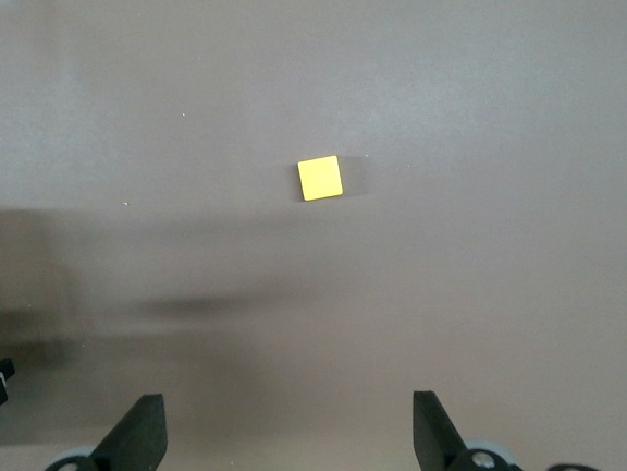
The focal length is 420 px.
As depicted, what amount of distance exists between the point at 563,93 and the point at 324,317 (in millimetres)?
437

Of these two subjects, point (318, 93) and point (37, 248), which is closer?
point (318, 93)

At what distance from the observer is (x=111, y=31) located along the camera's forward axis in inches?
22.18

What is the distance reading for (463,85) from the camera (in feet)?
1.79

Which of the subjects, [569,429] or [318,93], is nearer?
[318,93]

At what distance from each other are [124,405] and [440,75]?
2.214ft

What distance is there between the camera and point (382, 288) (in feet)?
1.97

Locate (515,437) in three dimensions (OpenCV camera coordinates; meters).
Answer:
(0.310, 0.310, 0.630)

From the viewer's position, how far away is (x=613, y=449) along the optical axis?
623 millimetres

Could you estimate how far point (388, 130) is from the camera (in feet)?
1.85

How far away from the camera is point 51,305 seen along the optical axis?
63.8 centimetres

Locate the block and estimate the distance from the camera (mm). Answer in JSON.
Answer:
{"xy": [320, 177], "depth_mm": 537}

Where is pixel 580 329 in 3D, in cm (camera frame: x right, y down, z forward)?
(38.4, 13.5, 59.4)

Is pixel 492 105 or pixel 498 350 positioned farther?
pixel 498 350

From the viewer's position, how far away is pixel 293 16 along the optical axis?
1.789ft

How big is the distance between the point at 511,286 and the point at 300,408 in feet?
1.18

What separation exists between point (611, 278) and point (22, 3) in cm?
88.2

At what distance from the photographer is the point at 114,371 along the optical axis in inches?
25.66
